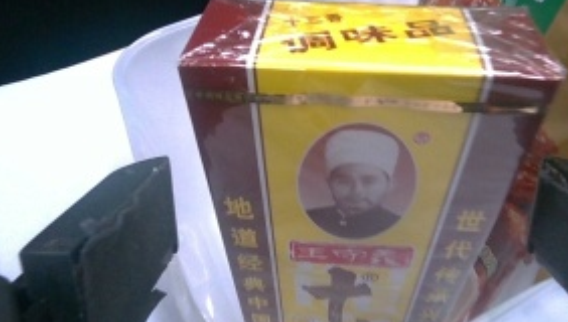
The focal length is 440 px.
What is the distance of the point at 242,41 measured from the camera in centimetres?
6.3

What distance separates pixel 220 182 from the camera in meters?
0.075

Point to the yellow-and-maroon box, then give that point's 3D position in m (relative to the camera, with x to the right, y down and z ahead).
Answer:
[363,186], at (0.013, 0.004, 0.072)

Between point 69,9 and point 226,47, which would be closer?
point 226,47

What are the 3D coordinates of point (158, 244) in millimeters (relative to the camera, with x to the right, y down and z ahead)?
(-25, 16, 88)

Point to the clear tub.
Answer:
(139,73)

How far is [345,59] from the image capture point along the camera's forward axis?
0.059 meters

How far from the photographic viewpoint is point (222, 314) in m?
0.192

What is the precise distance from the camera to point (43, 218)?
24.5 cm

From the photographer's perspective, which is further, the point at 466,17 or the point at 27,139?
the point at 27,139

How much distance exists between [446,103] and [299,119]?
2.1cm

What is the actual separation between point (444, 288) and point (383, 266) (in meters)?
0.016

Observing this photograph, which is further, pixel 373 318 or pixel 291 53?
pixel 373 318

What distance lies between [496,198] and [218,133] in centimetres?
4.7

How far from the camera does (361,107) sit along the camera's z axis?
61 mm

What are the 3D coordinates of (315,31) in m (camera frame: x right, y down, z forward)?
(0.005, -0.019, 0.065)

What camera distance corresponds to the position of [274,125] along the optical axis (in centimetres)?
6.5

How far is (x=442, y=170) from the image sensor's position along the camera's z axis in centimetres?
6.8

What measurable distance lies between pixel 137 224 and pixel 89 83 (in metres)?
0.282
